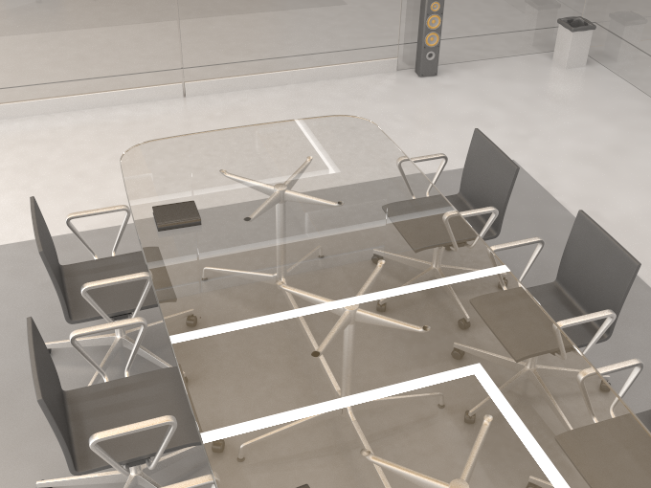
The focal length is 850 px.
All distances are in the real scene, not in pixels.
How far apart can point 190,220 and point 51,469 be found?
45.0 inches

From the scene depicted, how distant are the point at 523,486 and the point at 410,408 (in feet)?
1.46

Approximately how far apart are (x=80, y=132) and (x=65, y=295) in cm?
242

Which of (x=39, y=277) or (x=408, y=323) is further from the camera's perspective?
(x=39, y=277)

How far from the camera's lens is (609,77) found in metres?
6.80

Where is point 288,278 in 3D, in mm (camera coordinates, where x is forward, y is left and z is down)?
(3328, 143, 137)

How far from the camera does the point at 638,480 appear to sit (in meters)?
2.53

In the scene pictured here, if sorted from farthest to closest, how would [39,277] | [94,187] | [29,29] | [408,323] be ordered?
[29,29] > [94,187] > [39,277] > [408,323]

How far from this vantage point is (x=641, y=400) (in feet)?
12.5

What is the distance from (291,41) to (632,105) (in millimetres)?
2631

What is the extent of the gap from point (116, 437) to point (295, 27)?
402cm

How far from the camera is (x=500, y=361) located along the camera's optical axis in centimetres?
296

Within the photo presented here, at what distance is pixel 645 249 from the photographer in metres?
4.81

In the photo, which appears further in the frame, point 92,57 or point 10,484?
point 92,57

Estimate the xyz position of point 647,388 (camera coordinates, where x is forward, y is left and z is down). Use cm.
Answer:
(388, -149, 67)

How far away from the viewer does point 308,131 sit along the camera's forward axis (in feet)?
14.3

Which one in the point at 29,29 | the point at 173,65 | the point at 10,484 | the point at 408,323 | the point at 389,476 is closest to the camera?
the point at 389,476

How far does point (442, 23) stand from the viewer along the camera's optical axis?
671 cm

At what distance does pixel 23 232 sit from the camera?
483 centimetres

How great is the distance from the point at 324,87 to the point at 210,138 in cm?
241

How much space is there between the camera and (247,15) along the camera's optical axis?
6126 millimetres

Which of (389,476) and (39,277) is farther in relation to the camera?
(39,277)

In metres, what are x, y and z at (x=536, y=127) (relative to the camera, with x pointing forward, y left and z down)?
(6.04, -1.52, -0.84)
